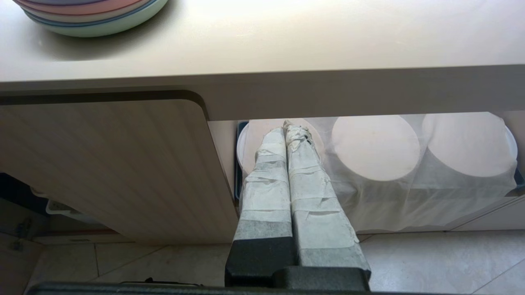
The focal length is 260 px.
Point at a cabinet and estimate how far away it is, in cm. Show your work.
Pixel: (110, 164)
Edges: (6, 173), (221, 166)
Size in the image = sqrt((221 - 6)^2 + (173 - 166)^2) = 215 px
Real size ≈ 40.9 cm
Depth = focal length * real size / size in the image = 260 * 40.9 / 215 = 49.5 cm
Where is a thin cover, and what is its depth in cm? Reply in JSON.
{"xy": [414, 164], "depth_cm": 69.7}
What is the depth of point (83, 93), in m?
0.331
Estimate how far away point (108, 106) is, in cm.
34.3
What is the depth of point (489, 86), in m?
0.347
